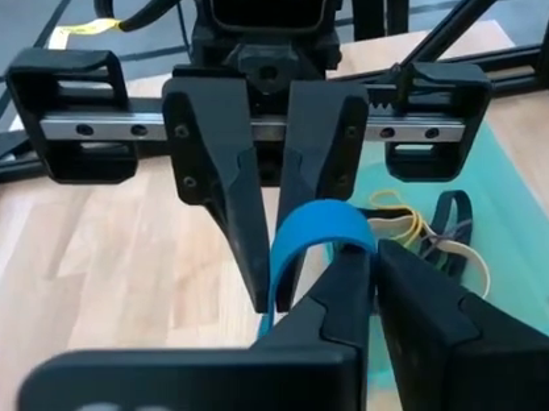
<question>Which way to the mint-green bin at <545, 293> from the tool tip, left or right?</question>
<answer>Right</answer>
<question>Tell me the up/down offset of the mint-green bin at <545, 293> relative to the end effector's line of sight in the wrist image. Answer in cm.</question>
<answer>16.4 cm down</answer>
